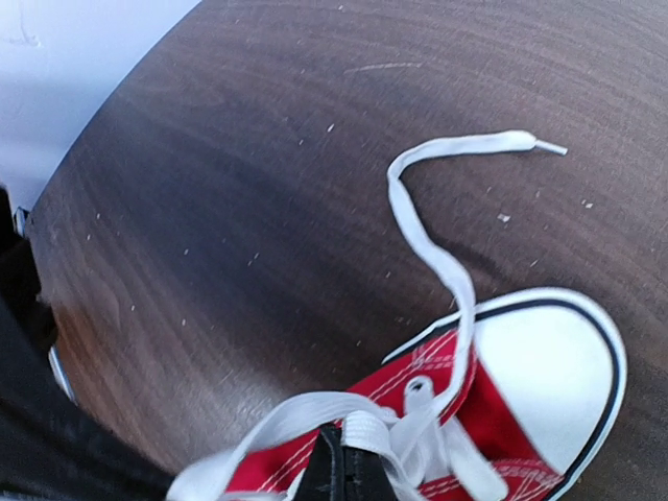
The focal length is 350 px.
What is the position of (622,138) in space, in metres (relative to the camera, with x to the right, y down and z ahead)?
(0.165, -0.064, 0.153)

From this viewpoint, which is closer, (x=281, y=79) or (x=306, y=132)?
(x=306, y=132)

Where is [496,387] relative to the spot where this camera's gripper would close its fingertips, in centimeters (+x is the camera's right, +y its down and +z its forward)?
(4.9, -0.9, 1.0)

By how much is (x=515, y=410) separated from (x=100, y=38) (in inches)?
22.85

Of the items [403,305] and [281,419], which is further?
[403,305]

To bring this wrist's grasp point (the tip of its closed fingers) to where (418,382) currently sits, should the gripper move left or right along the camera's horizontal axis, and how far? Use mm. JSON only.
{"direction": "right", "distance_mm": 25}

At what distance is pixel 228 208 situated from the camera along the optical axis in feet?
0.735

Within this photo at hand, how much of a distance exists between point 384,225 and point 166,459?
0.637 ft

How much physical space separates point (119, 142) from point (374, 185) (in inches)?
11.45

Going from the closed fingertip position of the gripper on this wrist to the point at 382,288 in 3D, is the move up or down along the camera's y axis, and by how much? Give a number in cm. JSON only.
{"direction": "up", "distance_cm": 3.5}

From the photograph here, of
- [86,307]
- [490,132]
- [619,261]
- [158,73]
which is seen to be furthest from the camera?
[158,73]

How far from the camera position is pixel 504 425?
98 millimetres

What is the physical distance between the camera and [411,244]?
17.5cm

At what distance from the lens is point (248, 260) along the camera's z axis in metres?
0.204

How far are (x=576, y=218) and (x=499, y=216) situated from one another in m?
0.042

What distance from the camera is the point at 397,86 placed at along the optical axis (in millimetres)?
216

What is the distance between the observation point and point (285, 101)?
24.4 cm

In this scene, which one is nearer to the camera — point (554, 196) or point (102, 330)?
point (554, 196)

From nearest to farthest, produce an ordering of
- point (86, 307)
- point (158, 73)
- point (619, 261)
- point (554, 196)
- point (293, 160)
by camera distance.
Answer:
1. point (619, 261)
2. point (554, 196)
3. point (293, 160)
4. point (86, 307)
5. point (158, 73)

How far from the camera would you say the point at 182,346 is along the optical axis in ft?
0.653

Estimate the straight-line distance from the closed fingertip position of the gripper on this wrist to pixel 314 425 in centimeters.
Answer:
2.0

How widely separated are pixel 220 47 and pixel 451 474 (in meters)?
0.391

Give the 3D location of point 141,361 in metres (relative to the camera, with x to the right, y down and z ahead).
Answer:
(-0.134, 0.077, 0.206)

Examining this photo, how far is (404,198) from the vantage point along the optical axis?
7.28 inches

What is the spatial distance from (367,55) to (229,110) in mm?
118

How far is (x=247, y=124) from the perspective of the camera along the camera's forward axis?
0.248 metres

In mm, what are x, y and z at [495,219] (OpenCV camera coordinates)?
(78, -14, 165)
